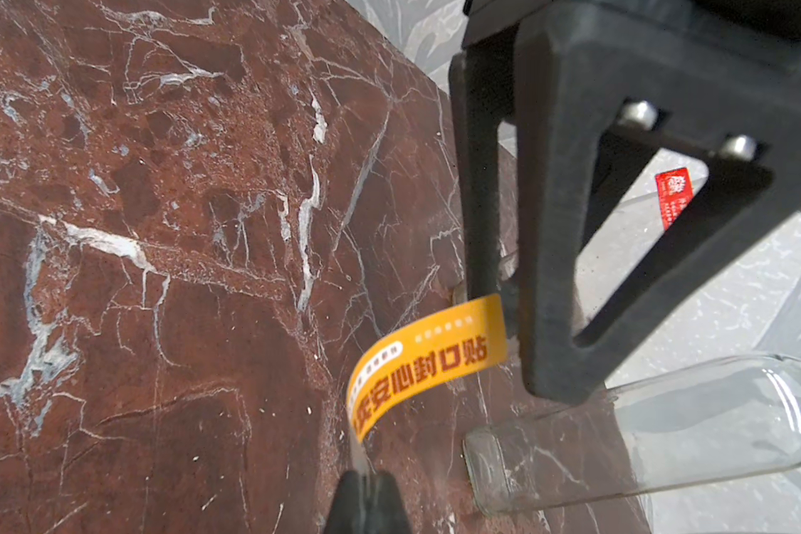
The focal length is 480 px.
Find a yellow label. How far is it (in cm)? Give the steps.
Location: (452, 342)
Edges: (346, 403), (502, 316)
Size in the image = sqrt((502 - 346)**2 + (403 - 316)**2) = 179 px
True size ~ 4.6 cm
Depth = focal length * true size / size in the image = 480 * 4.6 / 179 = 12.3 cm
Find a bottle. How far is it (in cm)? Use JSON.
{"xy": [737, 416], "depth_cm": 24.9}
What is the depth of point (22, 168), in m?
0.221
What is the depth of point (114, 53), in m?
0.287
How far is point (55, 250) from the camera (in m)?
0.215
